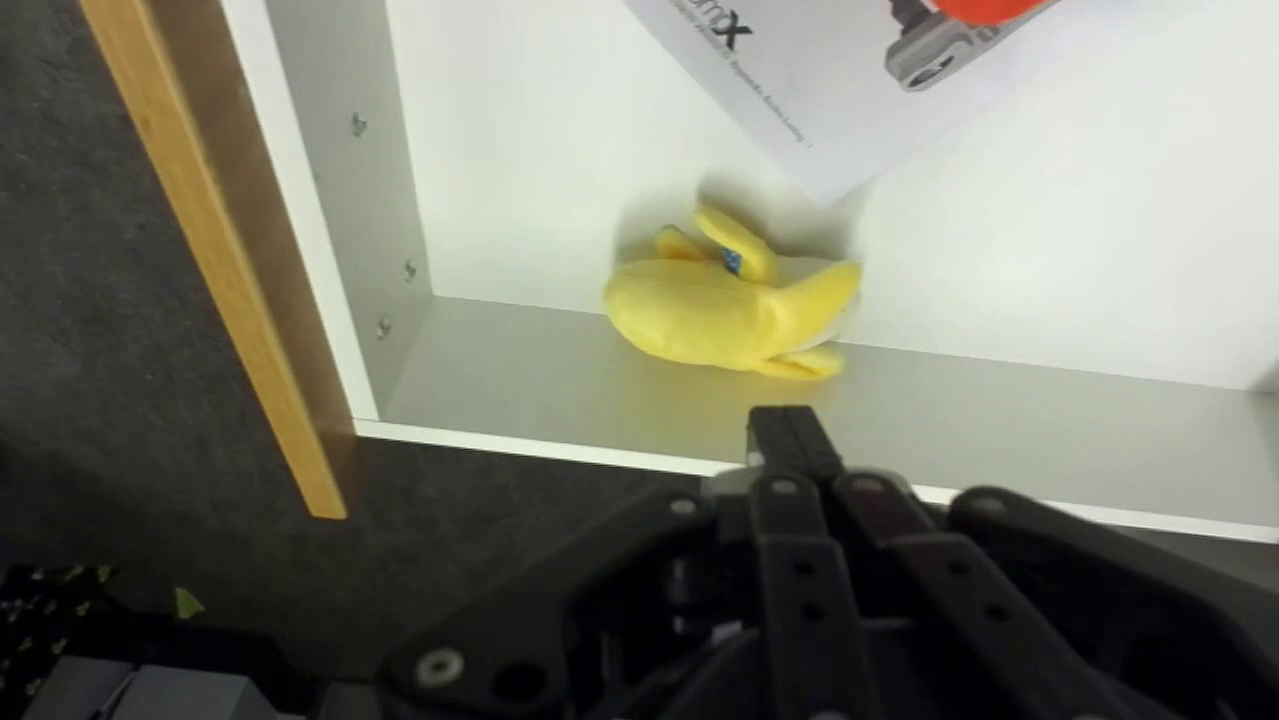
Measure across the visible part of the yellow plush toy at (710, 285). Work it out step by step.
Actual size ≈ 11.7 cm
Edge pixels: (616, 265), (846, 315)
Size in the image = √((846 - 616)² + (315 - 265)²) = 235 px
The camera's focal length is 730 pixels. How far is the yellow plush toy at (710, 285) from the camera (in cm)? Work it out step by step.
Distance = focal length × actual size / size in the image = 730 × 11.7 / 235 = 36.3 cm
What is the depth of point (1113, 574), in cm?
10.2
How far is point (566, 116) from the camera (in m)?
0.340
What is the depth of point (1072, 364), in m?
0.409
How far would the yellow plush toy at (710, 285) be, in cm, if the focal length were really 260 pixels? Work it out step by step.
Distance = focal length × actual size / size in the image = 260 × 11.7 / 235 = 12.9 cm
